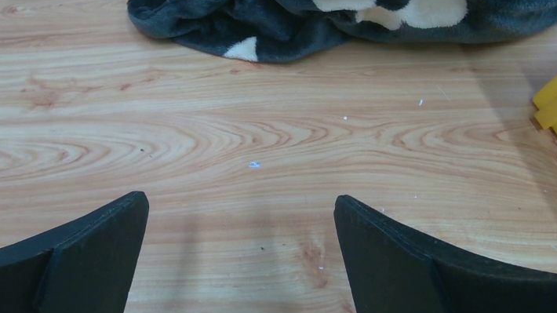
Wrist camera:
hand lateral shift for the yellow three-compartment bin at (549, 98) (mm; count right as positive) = 230
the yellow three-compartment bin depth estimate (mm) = 249
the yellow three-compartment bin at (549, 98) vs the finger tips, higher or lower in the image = higher
